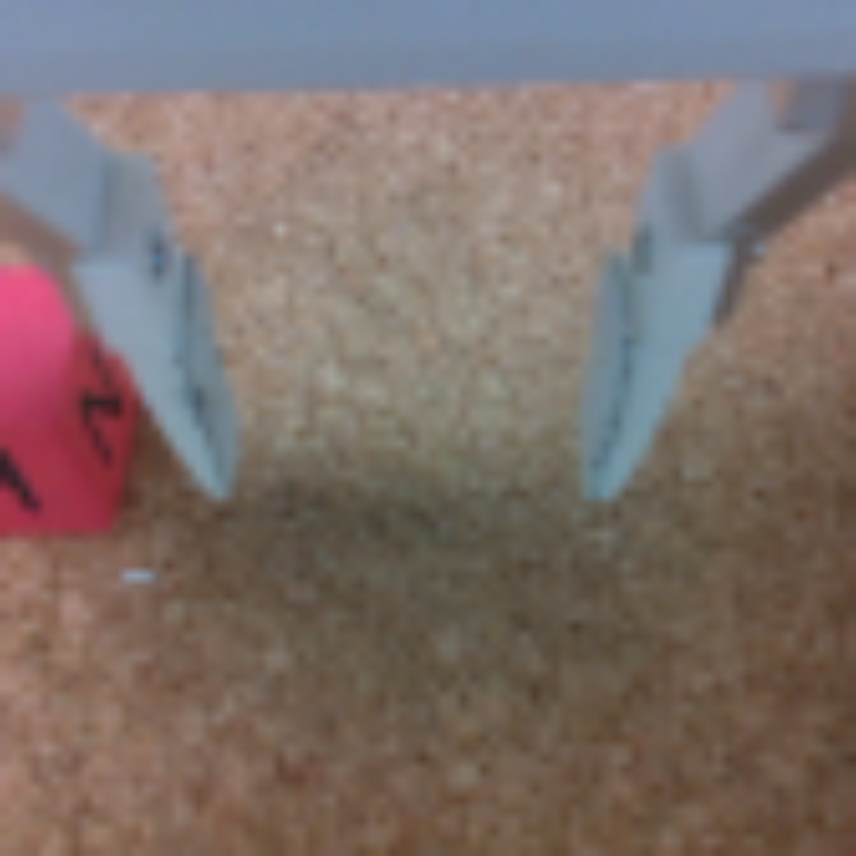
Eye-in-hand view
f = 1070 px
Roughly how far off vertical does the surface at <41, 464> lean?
3°

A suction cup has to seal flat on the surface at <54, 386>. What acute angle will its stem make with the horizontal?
82°

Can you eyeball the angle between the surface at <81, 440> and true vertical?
1°

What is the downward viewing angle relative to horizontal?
55°

